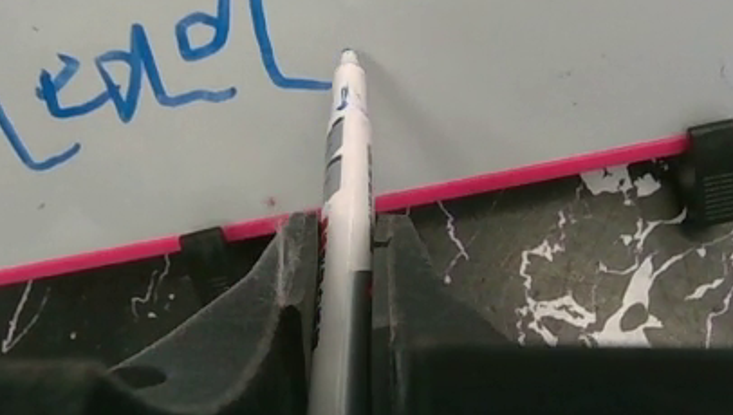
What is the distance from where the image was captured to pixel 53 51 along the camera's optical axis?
206 mm

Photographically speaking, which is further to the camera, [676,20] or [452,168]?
[452,168]

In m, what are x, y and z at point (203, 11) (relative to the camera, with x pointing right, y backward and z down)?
(-0.042, -0.197, -0.050)

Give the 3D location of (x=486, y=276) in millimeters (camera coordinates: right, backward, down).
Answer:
(38, -250, 22)

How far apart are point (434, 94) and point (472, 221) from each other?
58 millimetres

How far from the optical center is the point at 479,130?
0.219 m

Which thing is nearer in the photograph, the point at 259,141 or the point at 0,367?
the point at 0,367

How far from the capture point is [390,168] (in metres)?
0.228

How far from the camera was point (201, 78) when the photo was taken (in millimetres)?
210

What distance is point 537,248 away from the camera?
24.8cm

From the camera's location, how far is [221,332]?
90 millimetres

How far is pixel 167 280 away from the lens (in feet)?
0.898

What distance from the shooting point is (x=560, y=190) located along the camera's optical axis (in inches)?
9.86

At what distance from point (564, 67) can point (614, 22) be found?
0.057ft

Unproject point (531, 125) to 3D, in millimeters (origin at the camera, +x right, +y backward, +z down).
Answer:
(46, -217, -23)

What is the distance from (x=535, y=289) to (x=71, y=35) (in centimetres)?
15.4

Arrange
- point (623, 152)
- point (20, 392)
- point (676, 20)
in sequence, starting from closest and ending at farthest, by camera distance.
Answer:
point (20, 392) → point (676, 20) → point (623, 152)

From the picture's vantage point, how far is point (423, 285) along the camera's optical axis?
0.346 ft

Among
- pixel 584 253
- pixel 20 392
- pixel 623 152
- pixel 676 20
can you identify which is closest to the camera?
pixel 20 392

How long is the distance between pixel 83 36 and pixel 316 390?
0.471 ft

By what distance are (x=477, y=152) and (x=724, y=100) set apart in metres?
0.069

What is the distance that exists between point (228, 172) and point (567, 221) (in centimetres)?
10.7

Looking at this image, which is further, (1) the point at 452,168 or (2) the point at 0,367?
(1) the point at 452,168
